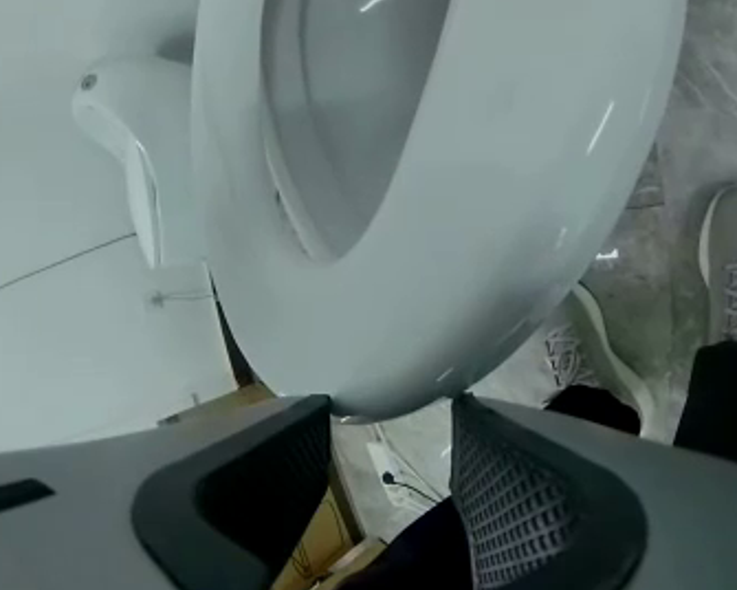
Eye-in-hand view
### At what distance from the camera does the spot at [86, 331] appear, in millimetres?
1298 millimetres

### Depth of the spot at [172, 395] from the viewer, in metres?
1.554 metres

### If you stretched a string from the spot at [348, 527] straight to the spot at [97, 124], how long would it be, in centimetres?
172.7 centimetres

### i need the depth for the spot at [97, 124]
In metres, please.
0.777 metres

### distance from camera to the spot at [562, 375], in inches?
18.2 inches

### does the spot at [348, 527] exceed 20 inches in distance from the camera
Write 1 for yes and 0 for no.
1

